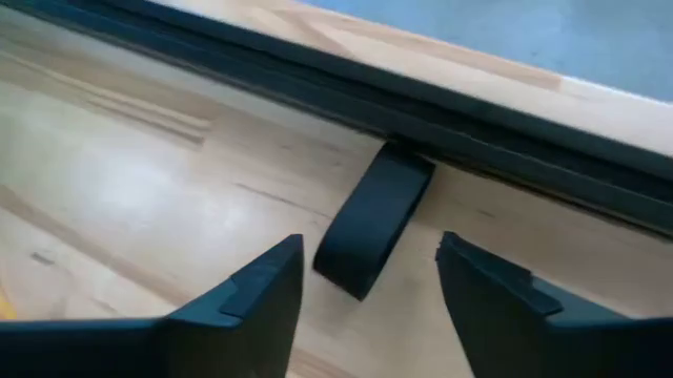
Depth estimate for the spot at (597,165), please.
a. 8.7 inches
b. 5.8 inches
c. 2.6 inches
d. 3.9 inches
d
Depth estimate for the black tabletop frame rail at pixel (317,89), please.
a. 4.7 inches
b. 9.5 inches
a
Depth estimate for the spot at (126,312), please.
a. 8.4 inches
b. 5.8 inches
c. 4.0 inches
b
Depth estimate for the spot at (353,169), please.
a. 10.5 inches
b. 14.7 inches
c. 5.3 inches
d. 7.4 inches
c
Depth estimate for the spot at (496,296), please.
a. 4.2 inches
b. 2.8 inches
b
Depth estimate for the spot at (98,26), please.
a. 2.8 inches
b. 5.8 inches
b
